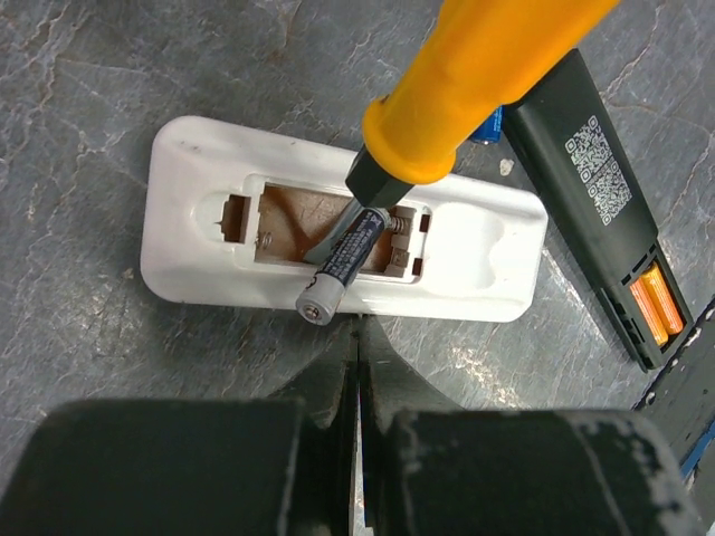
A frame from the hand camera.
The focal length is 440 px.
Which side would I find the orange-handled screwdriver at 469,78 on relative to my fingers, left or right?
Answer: right
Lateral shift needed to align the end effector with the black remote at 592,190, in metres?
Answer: right 0.091
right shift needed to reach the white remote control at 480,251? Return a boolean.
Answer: true
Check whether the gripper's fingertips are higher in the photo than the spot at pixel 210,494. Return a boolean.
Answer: true
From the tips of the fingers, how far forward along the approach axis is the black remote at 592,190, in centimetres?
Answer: 4.9
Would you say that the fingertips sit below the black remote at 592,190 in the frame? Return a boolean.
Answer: true
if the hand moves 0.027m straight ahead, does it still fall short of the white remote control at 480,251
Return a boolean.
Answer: false
